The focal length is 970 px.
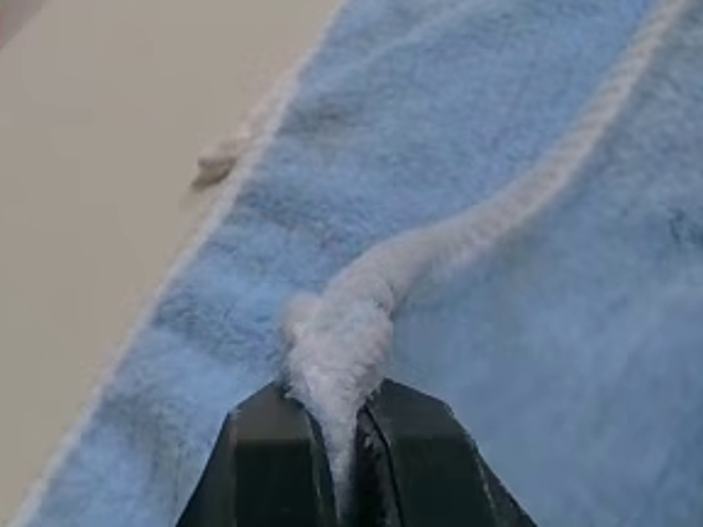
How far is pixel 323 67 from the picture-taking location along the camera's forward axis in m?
0.28

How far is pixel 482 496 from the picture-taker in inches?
2.84

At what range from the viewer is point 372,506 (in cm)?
7.4

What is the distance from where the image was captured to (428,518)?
0.07 m

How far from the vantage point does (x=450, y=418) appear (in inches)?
3.27

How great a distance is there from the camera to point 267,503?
2.77 inches

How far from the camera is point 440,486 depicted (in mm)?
72

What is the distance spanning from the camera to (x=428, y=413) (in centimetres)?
8.3

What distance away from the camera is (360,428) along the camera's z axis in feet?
0.27
